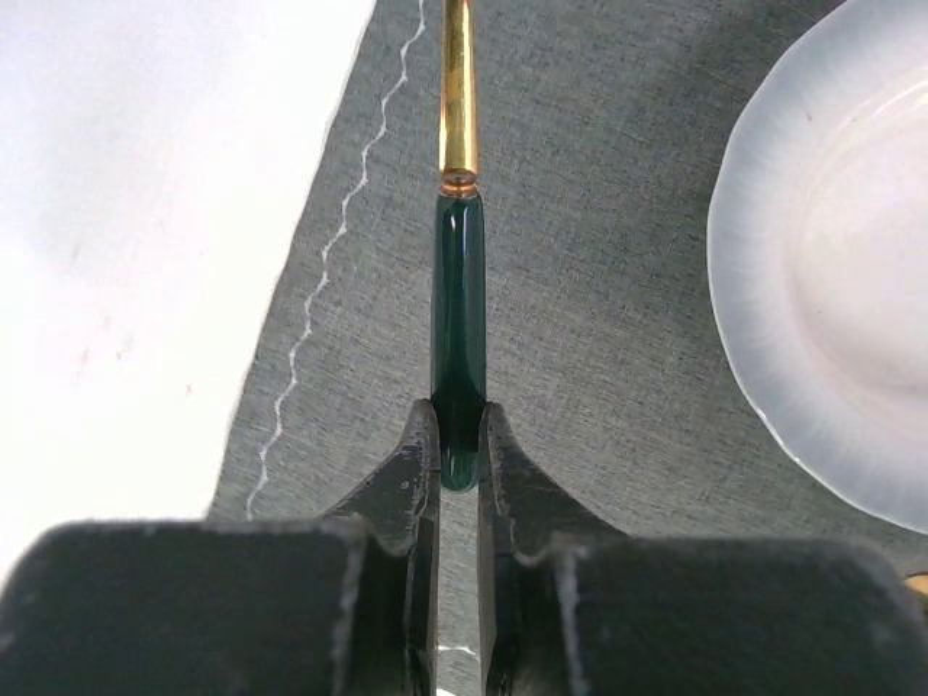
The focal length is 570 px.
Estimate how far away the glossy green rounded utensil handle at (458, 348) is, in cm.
14.6
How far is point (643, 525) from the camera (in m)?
0.252
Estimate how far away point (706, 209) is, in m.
0.241
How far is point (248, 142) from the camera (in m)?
0.243
